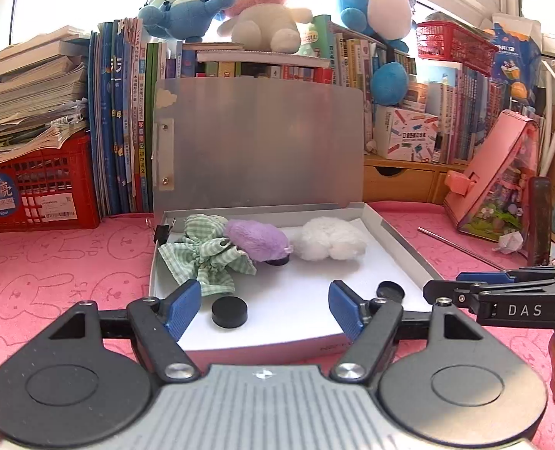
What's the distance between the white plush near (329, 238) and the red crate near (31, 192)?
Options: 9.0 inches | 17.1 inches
17.1 inches
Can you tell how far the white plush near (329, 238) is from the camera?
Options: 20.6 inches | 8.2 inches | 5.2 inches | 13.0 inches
13.0 inches
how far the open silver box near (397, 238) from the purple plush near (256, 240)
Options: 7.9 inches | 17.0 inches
7.9 inches
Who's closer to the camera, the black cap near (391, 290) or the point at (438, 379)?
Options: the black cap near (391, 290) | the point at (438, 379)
the point at (438, 379)
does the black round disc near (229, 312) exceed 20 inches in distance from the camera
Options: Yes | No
No
